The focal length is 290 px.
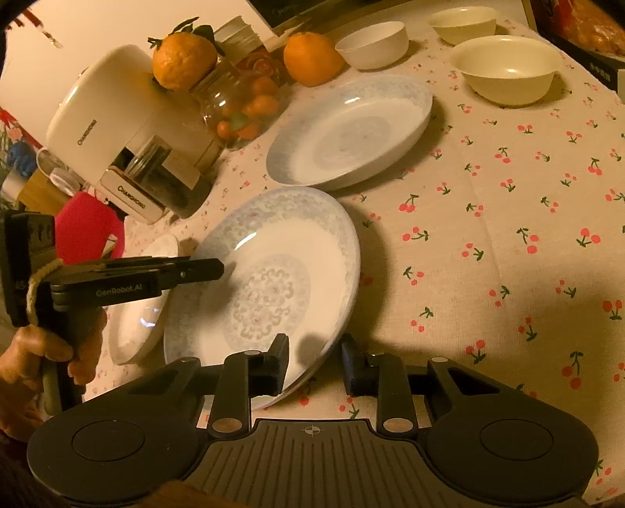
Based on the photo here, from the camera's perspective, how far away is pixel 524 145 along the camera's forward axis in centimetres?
15.8

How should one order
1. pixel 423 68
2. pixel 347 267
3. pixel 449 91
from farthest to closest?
pixel 423 68
pixel 449 91
pixel 347 267

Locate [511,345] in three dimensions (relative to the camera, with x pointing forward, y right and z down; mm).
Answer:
(113, 95, 37)

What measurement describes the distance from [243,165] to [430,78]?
0.846ft

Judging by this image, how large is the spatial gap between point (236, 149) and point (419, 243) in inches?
13.36

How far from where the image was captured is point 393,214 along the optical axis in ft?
0.633

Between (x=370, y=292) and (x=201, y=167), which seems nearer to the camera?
(x=370, y=292)

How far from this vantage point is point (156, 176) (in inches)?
12.82

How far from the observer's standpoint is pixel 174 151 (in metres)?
0.342

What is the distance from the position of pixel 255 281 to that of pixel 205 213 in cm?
19.4

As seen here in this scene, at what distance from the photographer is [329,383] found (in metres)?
0.156

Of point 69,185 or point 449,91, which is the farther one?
point 69,185

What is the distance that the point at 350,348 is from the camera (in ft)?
0.360

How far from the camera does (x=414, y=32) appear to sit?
1.158ft

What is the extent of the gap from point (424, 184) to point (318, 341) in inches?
5.15

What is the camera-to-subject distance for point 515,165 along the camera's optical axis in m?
0.156

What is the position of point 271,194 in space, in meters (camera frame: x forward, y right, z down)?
(0.228, -0.034, -0.060)

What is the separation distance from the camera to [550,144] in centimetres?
14.5

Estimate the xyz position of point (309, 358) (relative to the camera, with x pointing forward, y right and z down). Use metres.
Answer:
(0.153, -0.002, 0.048)

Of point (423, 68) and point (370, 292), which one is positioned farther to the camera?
point (423, 68)

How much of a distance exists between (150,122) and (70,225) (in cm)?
49.0

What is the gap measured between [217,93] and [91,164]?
9.01 inches

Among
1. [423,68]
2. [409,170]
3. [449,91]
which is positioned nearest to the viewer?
[409,170]
